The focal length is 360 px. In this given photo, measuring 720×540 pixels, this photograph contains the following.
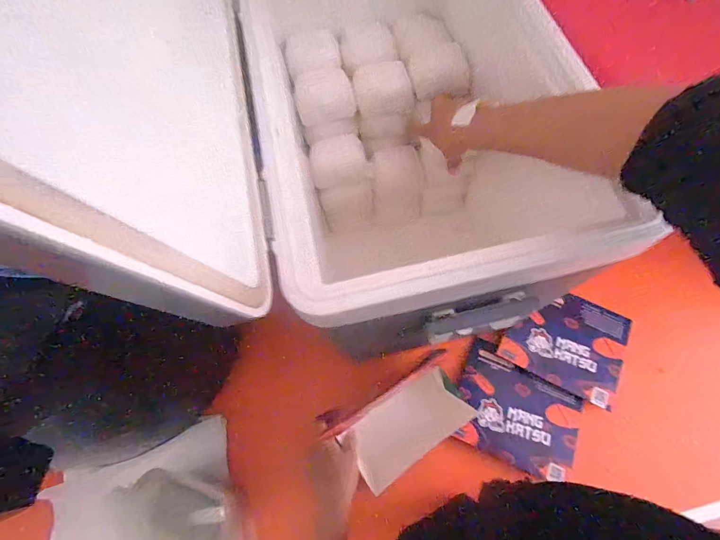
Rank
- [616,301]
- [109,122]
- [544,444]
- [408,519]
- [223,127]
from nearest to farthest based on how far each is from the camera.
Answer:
[109,122] < [223,127] < [408,519] < [544,444] < [616,301]

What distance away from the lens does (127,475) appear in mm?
477

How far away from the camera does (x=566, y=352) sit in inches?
22.26

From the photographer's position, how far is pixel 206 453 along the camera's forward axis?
20.83 inches

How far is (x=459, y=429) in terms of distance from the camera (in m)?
0.530

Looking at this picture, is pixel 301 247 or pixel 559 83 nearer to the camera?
pixel 301 247

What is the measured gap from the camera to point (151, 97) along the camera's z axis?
291mm

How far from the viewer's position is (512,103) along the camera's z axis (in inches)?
15.02

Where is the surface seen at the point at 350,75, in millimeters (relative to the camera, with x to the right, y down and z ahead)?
(-13, -277, 513)

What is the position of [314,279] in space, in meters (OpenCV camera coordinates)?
(-0.036, 0.008, 0.285)

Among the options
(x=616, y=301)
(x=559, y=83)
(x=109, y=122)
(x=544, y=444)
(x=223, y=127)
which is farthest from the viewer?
(x=616, y=301)

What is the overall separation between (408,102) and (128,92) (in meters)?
0.355

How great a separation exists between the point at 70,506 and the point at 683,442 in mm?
869

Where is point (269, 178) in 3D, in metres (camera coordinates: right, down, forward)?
(-0.078, -0.079, 0.312)

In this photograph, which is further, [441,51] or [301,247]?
[441,51]

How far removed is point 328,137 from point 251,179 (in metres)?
0.245

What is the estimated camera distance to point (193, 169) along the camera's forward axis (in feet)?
0.917

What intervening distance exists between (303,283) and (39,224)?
0.569ft

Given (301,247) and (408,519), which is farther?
(408,519)

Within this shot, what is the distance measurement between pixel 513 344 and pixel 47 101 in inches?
24.10

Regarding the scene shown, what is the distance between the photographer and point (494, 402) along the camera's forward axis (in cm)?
54.5

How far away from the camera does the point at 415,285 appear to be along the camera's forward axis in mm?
312

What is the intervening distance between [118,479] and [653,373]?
783mm
